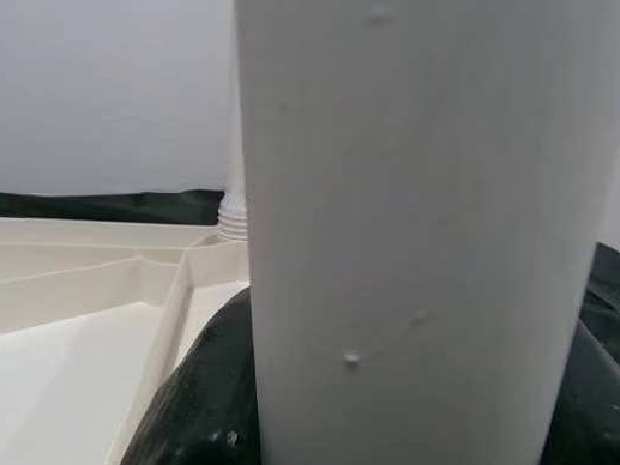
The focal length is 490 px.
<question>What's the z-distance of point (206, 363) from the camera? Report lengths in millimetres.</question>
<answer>I'd estimate 63 millimetres.</answer>
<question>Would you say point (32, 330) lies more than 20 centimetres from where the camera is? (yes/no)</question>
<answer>Yes</answer>
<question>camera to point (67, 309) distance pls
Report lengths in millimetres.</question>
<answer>322 millimetres.</answer>
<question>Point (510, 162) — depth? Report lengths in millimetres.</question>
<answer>Close to 52 millimetres.</answer>
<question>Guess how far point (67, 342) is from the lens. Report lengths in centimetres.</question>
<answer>Estimated at 30 centimetres.</answer>
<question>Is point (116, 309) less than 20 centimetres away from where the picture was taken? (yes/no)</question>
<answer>No</answer>
